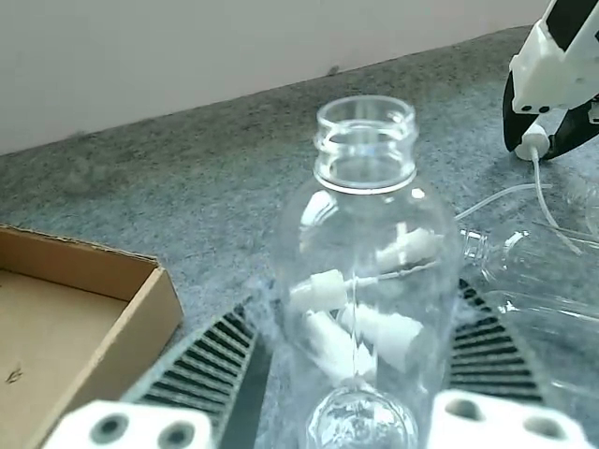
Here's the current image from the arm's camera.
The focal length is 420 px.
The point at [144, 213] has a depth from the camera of 309 millimetres.
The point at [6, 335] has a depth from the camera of 236 millimetres.
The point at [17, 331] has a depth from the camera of 237 millimetres.
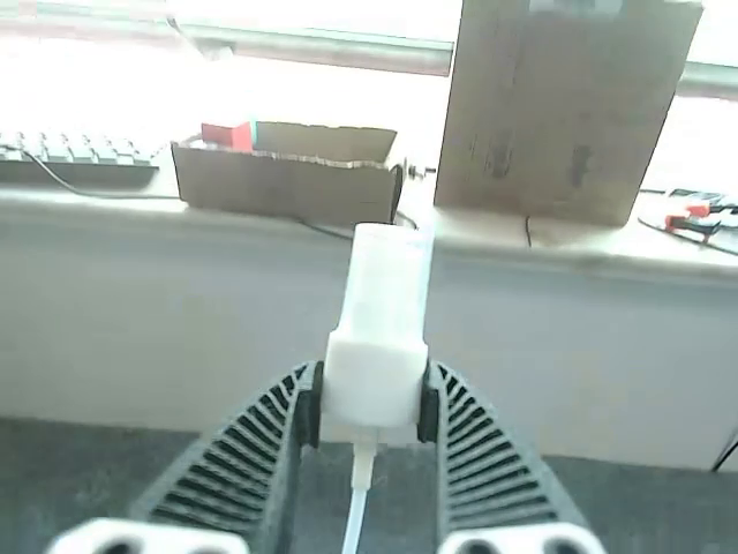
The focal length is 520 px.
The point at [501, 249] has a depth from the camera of 434 millimetres.
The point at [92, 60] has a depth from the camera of 815 millimetres.
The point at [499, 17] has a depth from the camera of 395 millimetres.
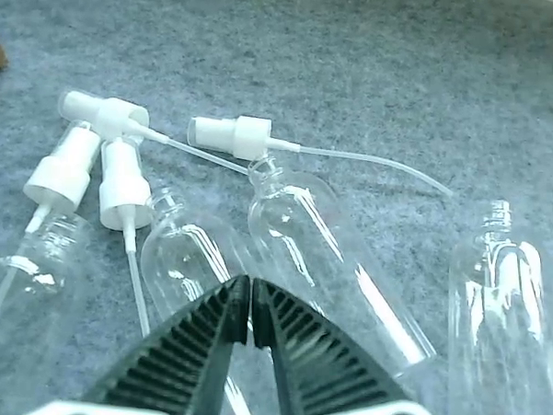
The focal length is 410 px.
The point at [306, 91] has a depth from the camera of 259 millimetres.
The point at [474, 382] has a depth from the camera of 177 millimetres.
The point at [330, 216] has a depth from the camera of 212 millimetres.
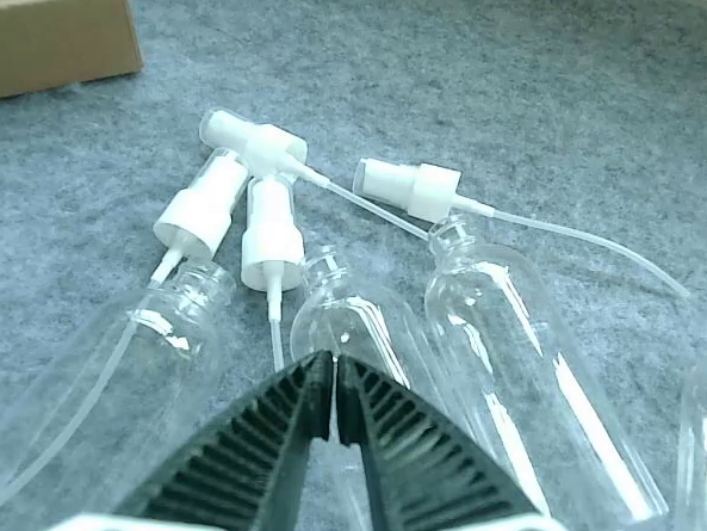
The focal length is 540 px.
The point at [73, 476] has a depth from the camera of 161 millimetres.
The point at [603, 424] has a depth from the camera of 187 millimetres.
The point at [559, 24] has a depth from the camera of 312 millimetres.
